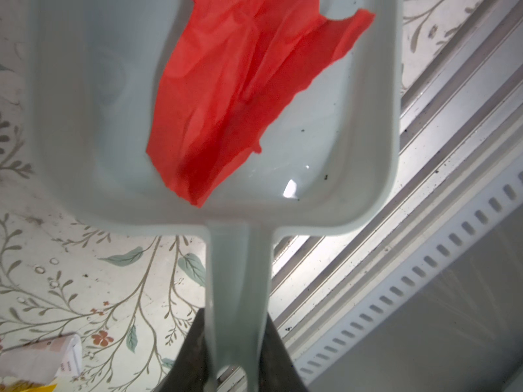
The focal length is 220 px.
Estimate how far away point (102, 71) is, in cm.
8.7
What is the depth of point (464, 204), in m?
0.15
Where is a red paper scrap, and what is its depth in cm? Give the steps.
Pixel: (235, 95)
Endpoints: (186, 26), (282, 110)
Apparent size = sqrt((282 - 186)^2 + (110 - 26)^2) = 128 px
Actual size ≈ 4.6 cm
Distance from the camera = focal length * actual size / apparent size = 220 * 4.6 / 128 = 7.9 cm
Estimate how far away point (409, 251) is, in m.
0.17
